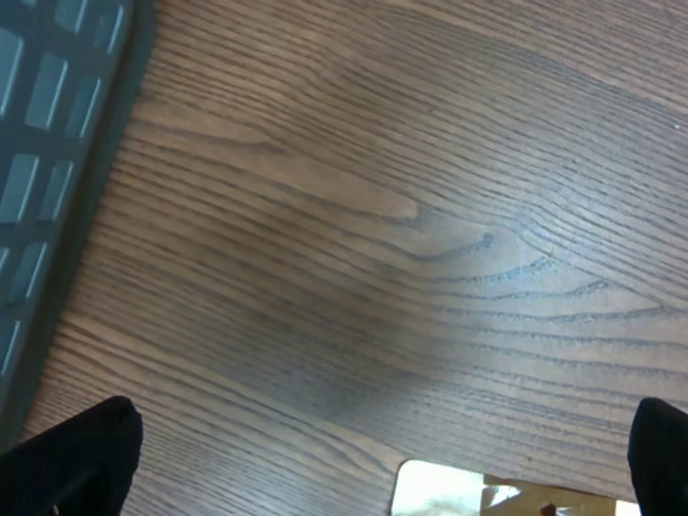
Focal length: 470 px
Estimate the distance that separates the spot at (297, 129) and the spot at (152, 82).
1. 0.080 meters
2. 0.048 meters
1
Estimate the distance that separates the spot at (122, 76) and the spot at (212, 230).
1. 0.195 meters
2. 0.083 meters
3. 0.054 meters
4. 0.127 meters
2
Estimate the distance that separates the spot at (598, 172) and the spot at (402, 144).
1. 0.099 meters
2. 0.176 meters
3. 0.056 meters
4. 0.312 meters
1
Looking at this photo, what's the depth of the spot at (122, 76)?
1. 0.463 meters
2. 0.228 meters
2
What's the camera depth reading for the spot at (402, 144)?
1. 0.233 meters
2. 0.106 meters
1
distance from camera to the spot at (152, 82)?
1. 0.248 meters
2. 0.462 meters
1
